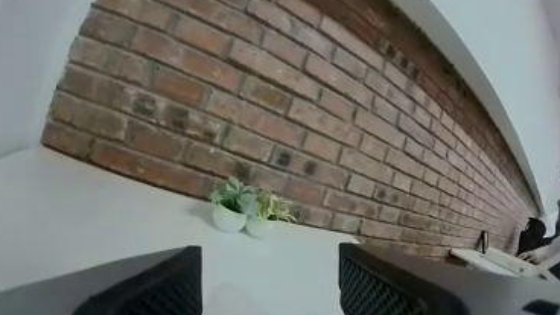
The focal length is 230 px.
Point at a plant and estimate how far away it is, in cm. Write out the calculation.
Position in the image: (233, 195)
Opposite edges: (216, 187), (258, 204)
Apparent span = sqrt((258 - 216)^2 + (204 - 187)^2) = 45 px
Physical span ≈ 7.9 cm
Distance from the camera = focal length * physical span / apparent span = 230 * 7.9 / 45 = 40.4 cm
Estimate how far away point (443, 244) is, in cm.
89.9
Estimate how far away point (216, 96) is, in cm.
46.4
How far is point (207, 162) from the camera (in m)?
0.471
